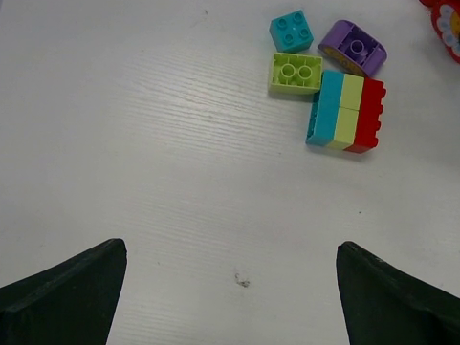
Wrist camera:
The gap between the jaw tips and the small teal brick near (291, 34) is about 10.7 inches.
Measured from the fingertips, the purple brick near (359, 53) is 11.1 inches away.
